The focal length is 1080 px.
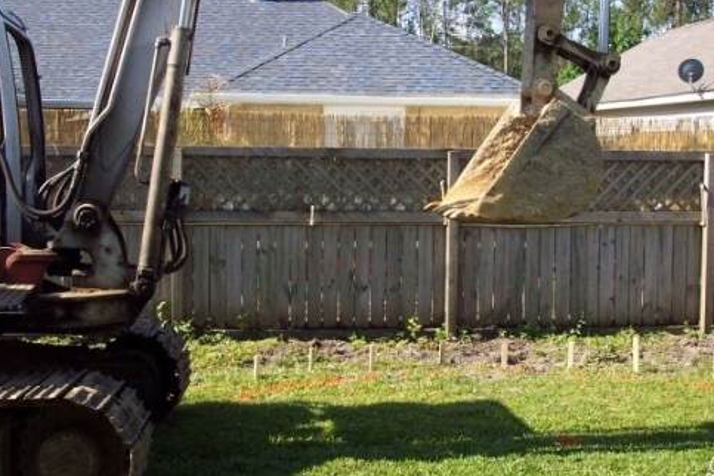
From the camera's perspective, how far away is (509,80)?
1975cm

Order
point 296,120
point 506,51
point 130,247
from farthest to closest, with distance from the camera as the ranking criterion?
point 506,51
point 296,120
point 130,247

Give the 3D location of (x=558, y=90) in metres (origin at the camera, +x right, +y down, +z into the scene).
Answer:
(1.10, -0.80, 5.91)

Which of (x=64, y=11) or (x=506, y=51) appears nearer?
(x=64, y=11)

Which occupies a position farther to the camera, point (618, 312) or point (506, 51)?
point (506, 51)

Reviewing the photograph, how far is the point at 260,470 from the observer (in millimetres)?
6067

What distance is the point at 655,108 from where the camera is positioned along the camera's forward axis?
24.4m

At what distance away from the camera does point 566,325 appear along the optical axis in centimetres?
1054

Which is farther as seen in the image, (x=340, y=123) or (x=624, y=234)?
(x=340, y=123)

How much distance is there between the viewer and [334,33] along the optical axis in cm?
2068

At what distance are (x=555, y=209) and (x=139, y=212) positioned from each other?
5.19 metres

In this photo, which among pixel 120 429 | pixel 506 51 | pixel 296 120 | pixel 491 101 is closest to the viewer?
pixel 120 429

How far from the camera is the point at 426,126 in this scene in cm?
1409

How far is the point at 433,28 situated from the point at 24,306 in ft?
176

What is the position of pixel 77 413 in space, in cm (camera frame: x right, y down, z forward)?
(-140, 88, 542)

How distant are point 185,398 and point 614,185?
487 cm

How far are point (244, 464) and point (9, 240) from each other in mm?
1825

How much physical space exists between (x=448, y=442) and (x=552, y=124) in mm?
2141

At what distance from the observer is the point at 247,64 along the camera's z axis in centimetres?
1920

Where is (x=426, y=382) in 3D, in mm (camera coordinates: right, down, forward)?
(550, 1143, 8612)

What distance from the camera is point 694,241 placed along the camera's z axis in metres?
10.7

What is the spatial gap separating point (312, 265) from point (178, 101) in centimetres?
460

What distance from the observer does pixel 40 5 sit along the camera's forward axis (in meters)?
21.5
